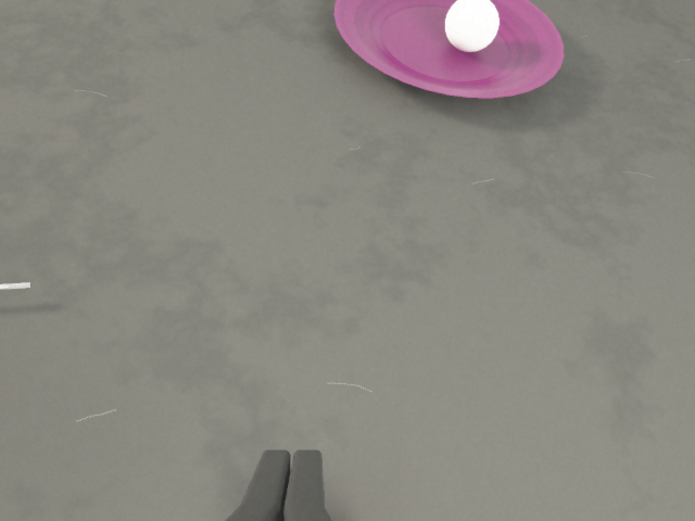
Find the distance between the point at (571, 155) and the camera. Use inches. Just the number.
17.4

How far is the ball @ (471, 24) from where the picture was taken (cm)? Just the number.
46.9

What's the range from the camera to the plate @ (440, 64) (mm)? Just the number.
485

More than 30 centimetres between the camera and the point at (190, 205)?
Yes

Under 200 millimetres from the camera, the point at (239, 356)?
No

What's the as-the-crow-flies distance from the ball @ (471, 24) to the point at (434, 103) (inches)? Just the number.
2.8

